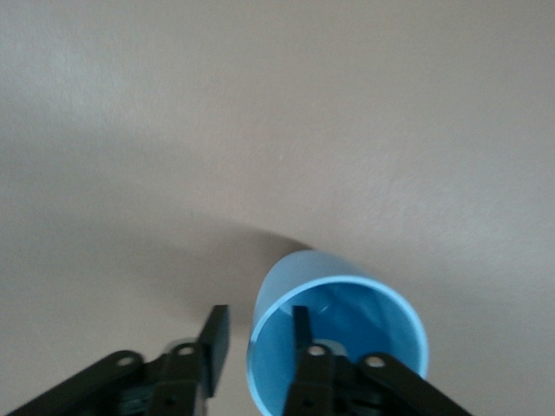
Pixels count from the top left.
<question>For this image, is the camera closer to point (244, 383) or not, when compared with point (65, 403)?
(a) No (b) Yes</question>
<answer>(a) No</answer>
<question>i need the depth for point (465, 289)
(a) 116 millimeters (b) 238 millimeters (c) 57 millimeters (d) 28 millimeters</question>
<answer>(b) 238 millimeters</answer>
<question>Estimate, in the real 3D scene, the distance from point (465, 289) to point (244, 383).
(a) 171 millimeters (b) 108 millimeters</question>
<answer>(a) 171 millimeters</answer>
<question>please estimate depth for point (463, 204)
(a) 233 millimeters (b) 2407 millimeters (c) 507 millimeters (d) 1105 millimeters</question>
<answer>(a) 233 millimeters</answer>
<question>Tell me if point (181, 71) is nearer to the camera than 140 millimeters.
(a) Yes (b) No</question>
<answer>(b) No</answer>
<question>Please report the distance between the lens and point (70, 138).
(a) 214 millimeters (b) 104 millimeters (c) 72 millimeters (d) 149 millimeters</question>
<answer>(a) 214 millimeters</answer>
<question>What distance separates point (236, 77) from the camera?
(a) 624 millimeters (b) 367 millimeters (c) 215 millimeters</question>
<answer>(c) 215 millimeters</answer>
